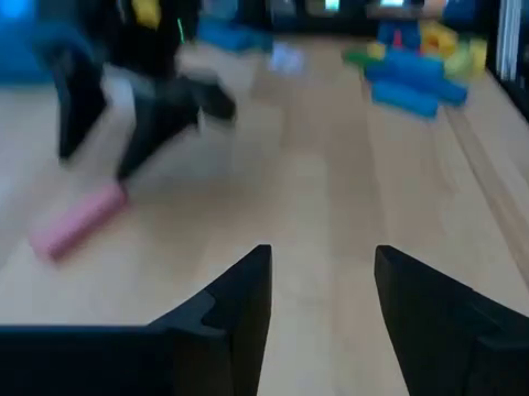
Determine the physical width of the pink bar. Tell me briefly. Somewhere near 0.024 m.
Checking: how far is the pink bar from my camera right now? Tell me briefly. 0.254 m or so.
